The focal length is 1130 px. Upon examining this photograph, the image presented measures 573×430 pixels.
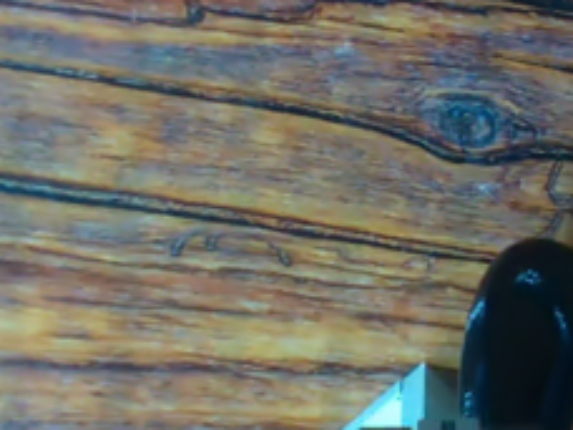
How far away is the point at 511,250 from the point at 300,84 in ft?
0.34

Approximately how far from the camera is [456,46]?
38.7cm

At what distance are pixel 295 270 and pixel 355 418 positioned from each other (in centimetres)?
6.3

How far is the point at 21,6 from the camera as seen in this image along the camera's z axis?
0.40 meters

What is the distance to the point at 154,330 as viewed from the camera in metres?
0.43

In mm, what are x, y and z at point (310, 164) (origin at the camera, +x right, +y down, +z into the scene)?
(8, -18, 407)

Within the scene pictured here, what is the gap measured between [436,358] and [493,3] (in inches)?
5.27

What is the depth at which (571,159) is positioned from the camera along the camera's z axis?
393 mm

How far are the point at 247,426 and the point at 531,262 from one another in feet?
0.52

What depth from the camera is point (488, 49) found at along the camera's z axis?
0.39 meters

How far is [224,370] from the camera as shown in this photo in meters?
0.44

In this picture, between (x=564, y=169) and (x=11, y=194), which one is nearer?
(x=564, y=169)

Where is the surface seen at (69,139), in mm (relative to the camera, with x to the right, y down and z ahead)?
(-75, -27, 417)

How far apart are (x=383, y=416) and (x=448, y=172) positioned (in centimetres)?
9.2

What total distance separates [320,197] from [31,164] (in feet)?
0.33

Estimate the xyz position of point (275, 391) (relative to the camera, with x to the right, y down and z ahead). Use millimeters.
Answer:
(-4, 65, 437)

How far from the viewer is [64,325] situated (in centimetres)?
43.9

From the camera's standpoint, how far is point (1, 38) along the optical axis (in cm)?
40.9

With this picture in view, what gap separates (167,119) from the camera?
409 millimetres

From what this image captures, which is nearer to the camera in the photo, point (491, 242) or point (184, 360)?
point (491, 242)
